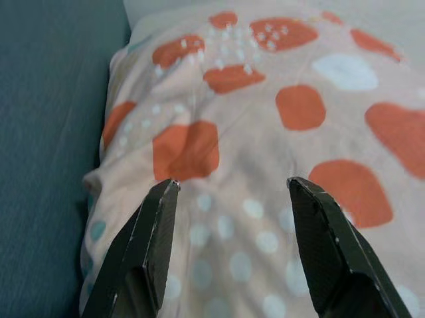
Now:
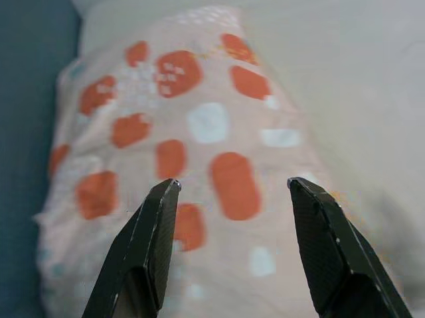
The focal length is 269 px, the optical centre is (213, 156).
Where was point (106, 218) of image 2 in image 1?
[203, 181]
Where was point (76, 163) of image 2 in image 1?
[151, 114]
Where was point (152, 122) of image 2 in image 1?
[262, 70]
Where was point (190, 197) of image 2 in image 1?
[348, 151]
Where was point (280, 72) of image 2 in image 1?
hidden
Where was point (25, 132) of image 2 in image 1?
[76, 89]
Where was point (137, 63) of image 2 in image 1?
[225, 26]
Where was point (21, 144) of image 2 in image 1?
[71, 98]
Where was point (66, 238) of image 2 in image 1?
[134, 206]
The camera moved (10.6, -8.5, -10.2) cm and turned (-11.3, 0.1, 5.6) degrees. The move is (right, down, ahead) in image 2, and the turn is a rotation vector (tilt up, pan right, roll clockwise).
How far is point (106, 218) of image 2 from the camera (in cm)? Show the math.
Match in image 1: (203, 181)
Lens distortion: small
Without the rotation = (203, 181) rotated by (11.3, -0.1, -5.6) degrees = (202, 129)
Disparity in x = 202 - 106 = 96 px
Pixels from centre = 202 - 213 = -11 px
Depth = (focal length × move right - pixels from centre × move ahead) / disparity = (269 × 10.6 - (-11) × (-10.2)) / 96 = (2851.4 - 112.2) / 96 = 2739.2 / 96 = 28.5 cm
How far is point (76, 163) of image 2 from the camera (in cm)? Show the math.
Match in image 1: (151, 114)
Lens distortion: small
Without the rotation = (151, 114) rotated by (11.3, -0.1, -5.6) degrees = (141, 64)
Disparity in y = 64 - 163 = -99 px
Pixels from centre = 64 - 156 = -92 px
Depth = (focal length × move down - pixels from centre × move ahead) / disparity = (269 × (-8.5) - (-92) × (-10.2)) / (-99) = (-2286.5 - 938.4) / (-99) = -3224.9 / (-99) = 32.6 cm
